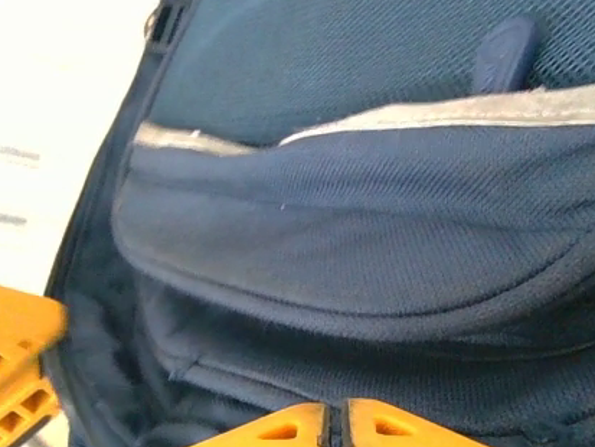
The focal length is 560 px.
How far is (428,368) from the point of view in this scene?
122 millimetres

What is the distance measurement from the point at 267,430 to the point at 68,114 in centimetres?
55.9

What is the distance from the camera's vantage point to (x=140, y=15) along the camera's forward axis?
0.490m

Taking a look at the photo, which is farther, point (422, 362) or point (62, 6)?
point (62, 6)

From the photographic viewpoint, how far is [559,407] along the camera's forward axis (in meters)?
0.106

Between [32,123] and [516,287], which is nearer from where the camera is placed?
[516,287]

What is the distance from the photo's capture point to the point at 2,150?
0.643 metres

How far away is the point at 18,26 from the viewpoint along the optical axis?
24.75 inches

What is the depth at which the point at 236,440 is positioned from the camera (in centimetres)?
7.7

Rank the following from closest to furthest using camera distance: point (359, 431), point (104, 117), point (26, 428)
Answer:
point (359, 431) < point (26, 428) < point (104, 117)

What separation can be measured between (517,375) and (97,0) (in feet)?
1.857

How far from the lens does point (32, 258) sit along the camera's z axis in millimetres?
588

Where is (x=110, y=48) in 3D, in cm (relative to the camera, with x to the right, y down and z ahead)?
(-16.9, -15.9, 52.4)

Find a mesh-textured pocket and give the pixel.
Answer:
[454,10]

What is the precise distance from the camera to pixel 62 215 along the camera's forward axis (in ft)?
1.794

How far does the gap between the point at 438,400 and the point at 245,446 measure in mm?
58

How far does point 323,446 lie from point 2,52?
67.0cm

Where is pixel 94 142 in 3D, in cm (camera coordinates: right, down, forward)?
(-18.0, -7.3, 51.7)
